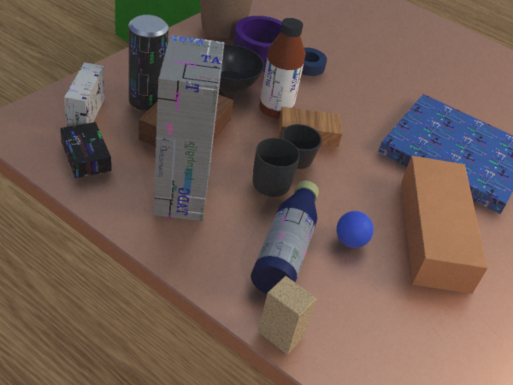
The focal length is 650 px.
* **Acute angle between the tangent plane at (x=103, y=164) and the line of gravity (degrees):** 0°
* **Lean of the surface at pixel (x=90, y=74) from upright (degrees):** 90°
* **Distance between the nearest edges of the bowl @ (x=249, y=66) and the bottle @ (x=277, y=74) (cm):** 1.3 centimeters
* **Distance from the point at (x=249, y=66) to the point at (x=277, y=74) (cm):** 12.3 centimeters
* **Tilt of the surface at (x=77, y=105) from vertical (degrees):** 0°
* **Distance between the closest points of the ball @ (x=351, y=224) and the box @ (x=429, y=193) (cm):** 5.3 centimeters
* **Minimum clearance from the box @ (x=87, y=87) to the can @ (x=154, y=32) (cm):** 3.5 centimeters
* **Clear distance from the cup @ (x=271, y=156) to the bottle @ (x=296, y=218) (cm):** 1.2 centimeters
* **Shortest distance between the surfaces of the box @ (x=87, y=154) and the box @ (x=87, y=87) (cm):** 0.6 centimeters
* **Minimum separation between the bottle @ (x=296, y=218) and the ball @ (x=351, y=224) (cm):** 2.6 centimeters
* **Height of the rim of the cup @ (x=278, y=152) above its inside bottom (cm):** 5.2 centimeters
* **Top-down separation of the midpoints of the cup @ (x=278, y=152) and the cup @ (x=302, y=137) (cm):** 6.8 centimeters
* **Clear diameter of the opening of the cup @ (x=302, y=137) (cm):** 5.2 centimeters
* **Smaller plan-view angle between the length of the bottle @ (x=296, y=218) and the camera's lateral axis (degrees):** 72°
